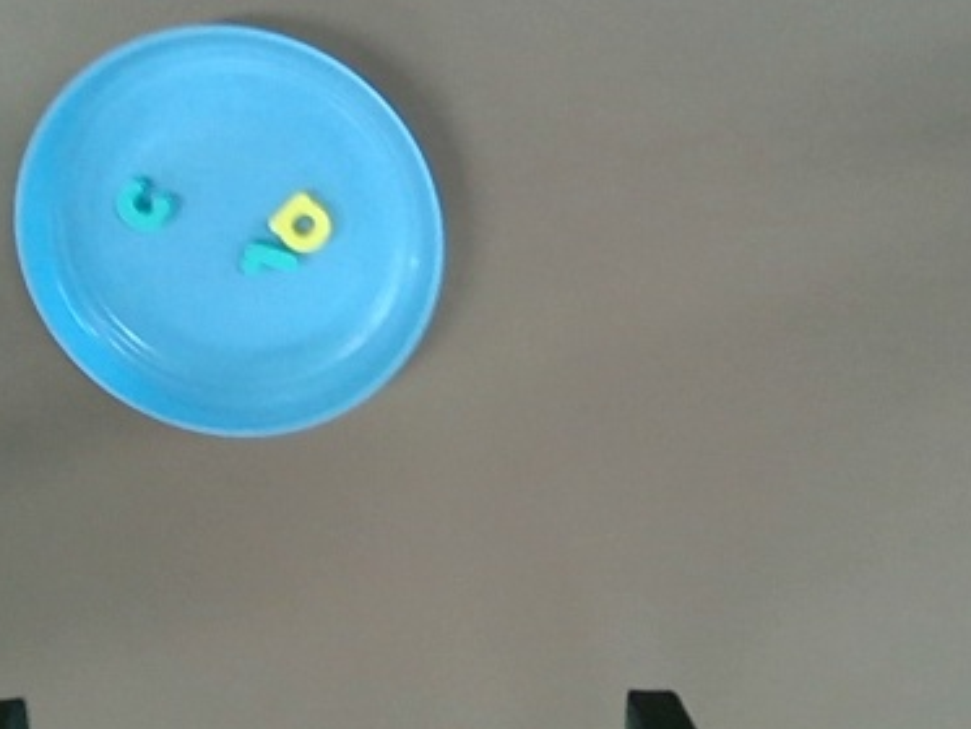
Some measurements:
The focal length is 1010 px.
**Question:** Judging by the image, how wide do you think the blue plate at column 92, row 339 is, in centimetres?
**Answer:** about 20 centimetres

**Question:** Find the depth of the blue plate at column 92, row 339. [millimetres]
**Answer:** about 495 millimetres

